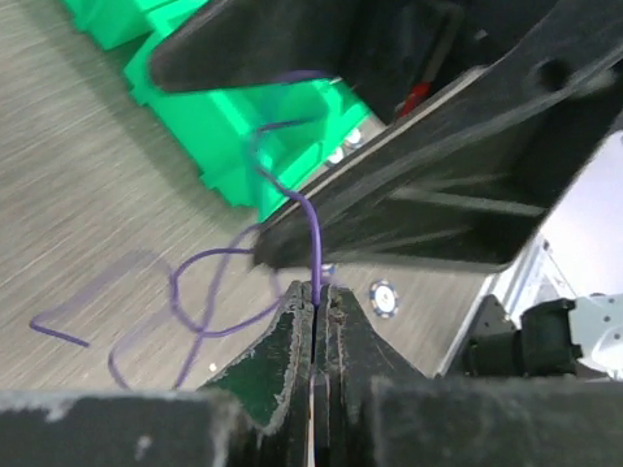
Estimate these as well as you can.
Q: Work out how far point x=277, y=319 is from the camera's viewpoint.
A: 0.112 m
Q: how far behind point x=198, y=333, depth-wise, is point x=585, y=245?
A: 0.402 m
Q: So how far is point x=122, y=50 from point x=191, y=271?
A: 0.199 m
Q: Could you estimate how far point x=122, y=50 is from the camera?
A: 0.482 m
